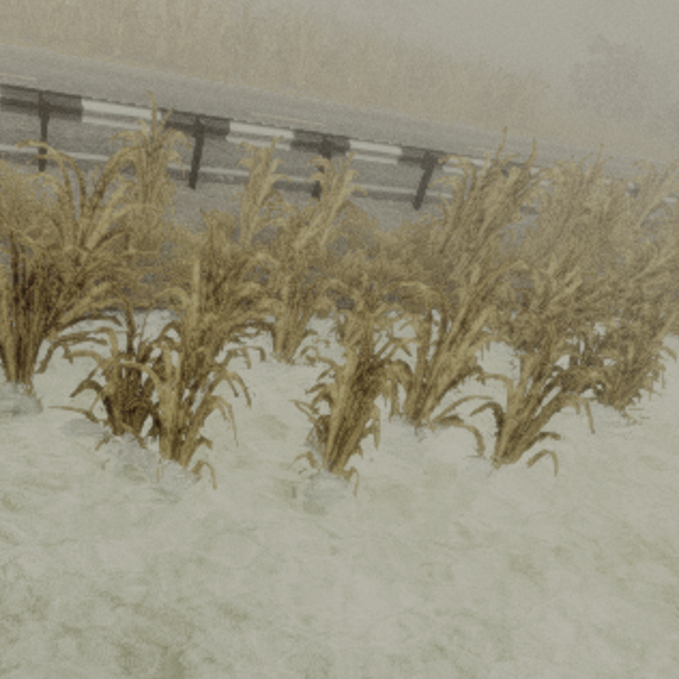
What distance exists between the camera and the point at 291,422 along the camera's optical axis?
6716mm

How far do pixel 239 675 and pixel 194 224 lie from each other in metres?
5.80

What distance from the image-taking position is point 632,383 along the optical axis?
24.9ft

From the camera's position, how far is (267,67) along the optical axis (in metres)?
21.5

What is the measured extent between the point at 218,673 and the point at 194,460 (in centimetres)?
208

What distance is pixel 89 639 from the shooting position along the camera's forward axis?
3.94 meters

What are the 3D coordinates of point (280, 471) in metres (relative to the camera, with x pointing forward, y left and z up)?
(5.97, 0.54, -1.19)

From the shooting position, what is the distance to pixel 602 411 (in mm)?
7738

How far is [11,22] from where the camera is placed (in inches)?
639

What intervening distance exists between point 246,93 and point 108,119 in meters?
7.95

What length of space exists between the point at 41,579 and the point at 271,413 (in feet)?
9.68

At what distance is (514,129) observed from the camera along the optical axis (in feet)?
82.6

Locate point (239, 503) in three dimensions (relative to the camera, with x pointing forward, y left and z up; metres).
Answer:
(5.44, 0.83, -1.36)

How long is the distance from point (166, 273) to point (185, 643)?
395cm

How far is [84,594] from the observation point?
4.22m

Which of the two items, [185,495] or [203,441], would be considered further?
[185,495]

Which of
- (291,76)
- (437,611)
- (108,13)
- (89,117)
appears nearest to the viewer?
(437,611)

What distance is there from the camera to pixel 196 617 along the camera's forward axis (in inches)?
170

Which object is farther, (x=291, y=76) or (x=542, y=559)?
(x=291, y=76)

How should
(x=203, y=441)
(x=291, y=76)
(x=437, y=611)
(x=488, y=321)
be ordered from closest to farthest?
(x=203, y=441), (x=437, y=611), (x=488, y=321), (x=291, y=76)

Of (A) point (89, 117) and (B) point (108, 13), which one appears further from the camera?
(B) point (108, 13)

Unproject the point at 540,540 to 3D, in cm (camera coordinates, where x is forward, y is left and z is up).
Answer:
(618, -177, -183)
